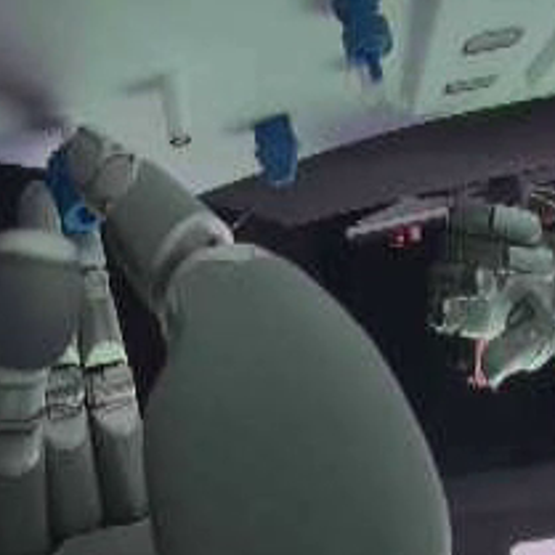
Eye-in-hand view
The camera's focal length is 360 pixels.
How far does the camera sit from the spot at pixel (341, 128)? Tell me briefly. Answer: The camera is separated from the spot at pixel (341, 128) by 0.213 m.
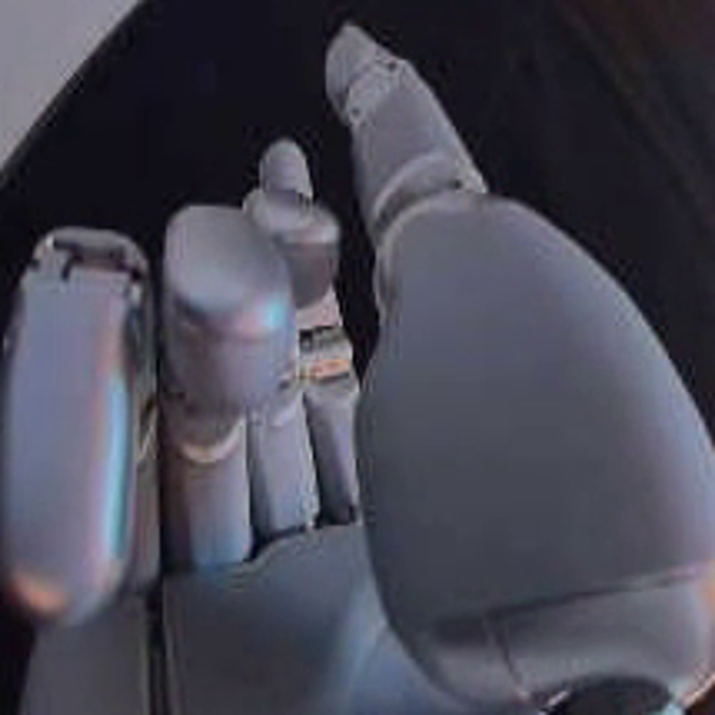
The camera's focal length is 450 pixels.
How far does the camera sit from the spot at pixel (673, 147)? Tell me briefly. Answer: The camera is separated from the spot at pixel (673, 147) by 0.828 m.
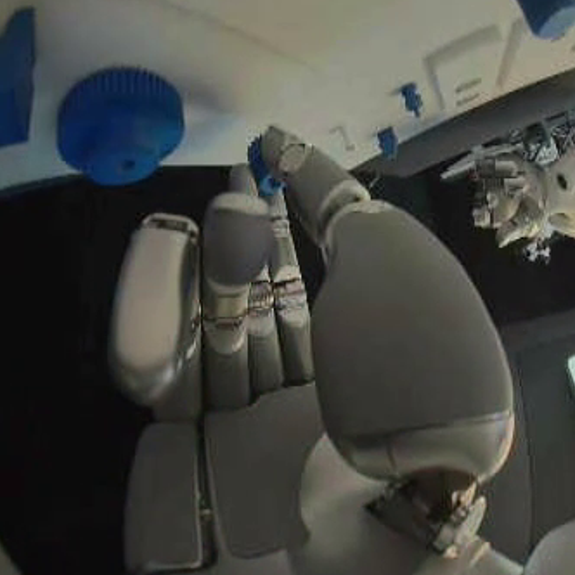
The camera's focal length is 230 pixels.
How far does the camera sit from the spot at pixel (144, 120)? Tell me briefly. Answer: The camera is separated from the spot at pixel (144, 120) by 0.073 m.
